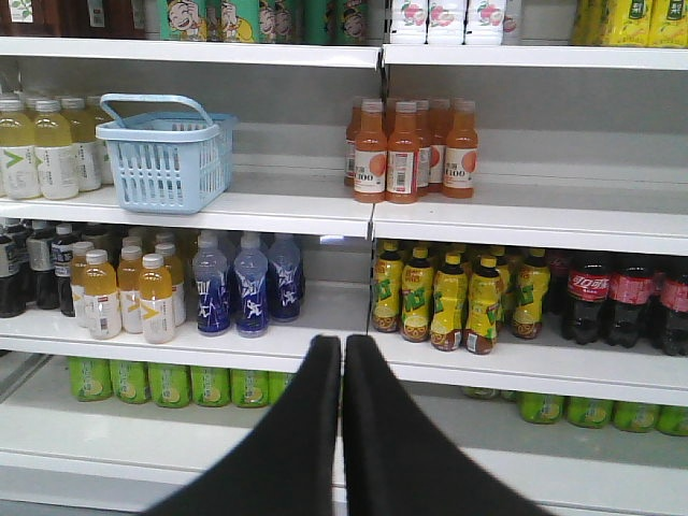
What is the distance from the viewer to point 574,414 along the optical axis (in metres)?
1.240

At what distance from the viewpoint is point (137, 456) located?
3.786 feet

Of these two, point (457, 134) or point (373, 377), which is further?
point (457, 134)

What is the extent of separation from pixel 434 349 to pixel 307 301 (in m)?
0.343

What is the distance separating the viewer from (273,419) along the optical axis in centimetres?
8.2

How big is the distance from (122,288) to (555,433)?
101.0cm

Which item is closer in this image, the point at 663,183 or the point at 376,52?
the point at 376,52

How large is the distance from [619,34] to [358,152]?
0.484 m

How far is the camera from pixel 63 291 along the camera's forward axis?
118.5 centimetres

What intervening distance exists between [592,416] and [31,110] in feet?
4.426

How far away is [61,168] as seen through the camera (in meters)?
1.011

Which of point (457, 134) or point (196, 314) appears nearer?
point (457, 134)

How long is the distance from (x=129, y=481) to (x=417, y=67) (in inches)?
43.38

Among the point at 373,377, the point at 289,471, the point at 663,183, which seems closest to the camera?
the point at 289,471

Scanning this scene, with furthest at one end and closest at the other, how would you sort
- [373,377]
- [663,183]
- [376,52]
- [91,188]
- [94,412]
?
[94,412] → [663,183] → [91,188] → [376,52] → [373,377]

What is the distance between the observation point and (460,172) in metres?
1.083

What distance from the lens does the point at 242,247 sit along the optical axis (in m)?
1.088

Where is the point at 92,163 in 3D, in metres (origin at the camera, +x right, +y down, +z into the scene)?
(-0.500, -0.160, 1.083)

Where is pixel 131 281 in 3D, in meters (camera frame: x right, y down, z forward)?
(-0.427, 0.078, 1.094)

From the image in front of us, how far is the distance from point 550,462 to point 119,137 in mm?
1071

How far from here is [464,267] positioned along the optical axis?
1.055 m

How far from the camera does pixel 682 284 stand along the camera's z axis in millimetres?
1038

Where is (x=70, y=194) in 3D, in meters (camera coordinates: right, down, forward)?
(-0.522, -0.095, 1.037)
